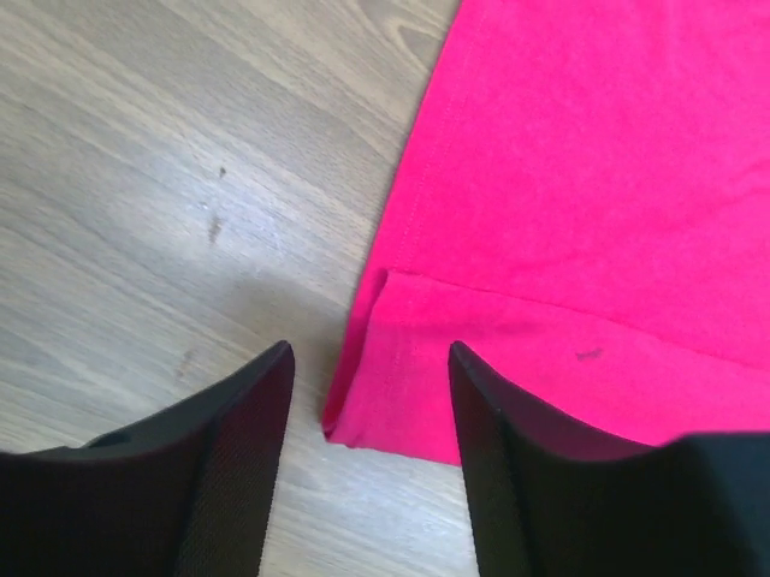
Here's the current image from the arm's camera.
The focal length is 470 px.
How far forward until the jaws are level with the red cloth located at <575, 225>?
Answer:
11.1 cm along the approach axis.
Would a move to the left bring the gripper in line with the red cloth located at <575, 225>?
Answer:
nope
